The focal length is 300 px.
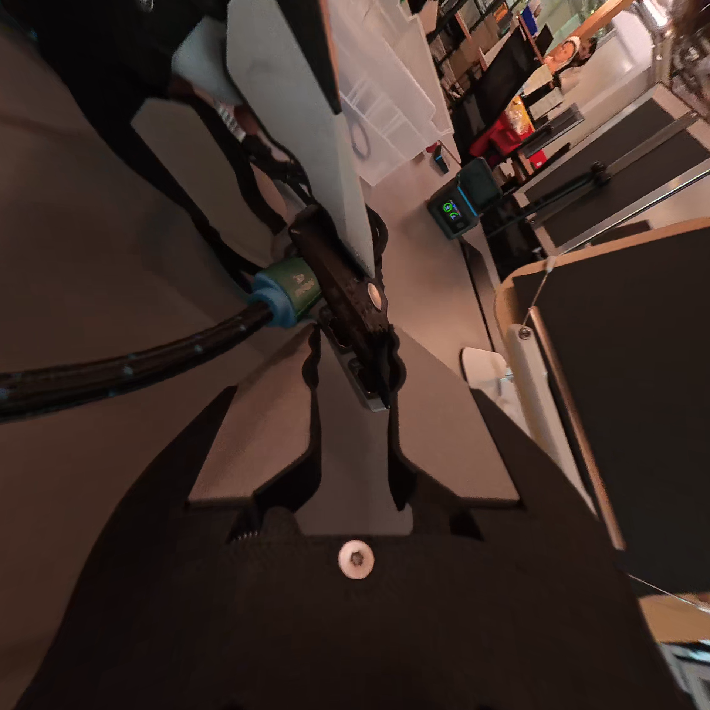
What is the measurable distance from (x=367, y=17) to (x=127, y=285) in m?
0.446

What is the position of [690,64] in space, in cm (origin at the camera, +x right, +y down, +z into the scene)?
(477.7, -413.4, 424.5)

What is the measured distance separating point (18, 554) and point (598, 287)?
16.41 inches

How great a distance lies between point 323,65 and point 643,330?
1.096ft

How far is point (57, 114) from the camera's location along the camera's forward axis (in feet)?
0.489

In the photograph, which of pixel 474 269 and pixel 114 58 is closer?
pixel 114 58

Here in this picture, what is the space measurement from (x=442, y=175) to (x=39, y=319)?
0.660 m

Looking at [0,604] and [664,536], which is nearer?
[0,604]

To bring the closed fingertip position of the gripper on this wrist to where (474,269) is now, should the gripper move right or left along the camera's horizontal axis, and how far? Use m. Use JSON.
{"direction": "right", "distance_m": 0.223}

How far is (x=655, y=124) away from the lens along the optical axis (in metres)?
0.603

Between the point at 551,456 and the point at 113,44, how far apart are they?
0.365 metres

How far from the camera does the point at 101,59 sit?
101 millimetres

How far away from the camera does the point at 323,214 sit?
12.7 centimetres

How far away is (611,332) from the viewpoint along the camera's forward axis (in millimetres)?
278

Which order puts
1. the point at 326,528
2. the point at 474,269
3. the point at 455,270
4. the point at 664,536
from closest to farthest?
1. the point at 326,528
2. the point at 664,536
3. the point at 455,270
4. the point at 474,269

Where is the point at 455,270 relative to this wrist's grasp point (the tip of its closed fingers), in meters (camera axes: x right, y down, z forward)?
(0.163, -0.123, 0.329)

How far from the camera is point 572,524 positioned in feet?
0.193

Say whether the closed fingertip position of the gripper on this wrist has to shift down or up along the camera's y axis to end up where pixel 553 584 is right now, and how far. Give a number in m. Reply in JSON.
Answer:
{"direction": "down", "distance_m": 0.052}

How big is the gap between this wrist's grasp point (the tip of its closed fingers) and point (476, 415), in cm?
8.3

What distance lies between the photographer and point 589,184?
2.175 ft

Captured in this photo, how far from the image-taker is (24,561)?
10.0 cm

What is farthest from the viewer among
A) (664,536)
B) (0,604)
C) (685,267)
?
(685,267)

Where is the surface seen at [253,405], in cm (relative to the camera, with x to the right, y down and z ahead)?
(-3.0, 1.5, 8.7)

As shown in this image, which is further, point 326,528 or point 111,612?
point 326,528

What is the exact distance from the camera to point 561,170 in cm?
72.1

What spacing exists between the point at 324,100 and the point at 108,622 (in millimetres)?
145

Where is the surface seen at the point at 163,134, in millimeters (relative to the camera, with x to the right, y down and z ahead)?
(-73, -84, 113)
